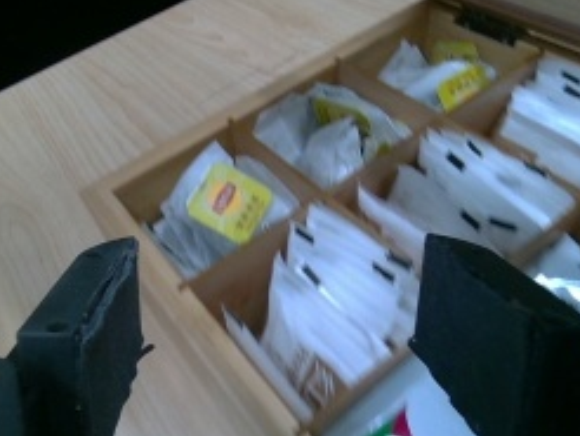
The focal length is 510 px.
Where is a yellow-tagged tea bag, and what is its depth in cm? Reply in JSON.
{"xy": [229, 201], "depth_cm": 22.5}
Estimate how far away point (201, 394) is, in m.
0.243
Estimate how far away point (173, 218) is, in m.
0.248
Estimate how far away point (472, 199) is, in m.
0.197
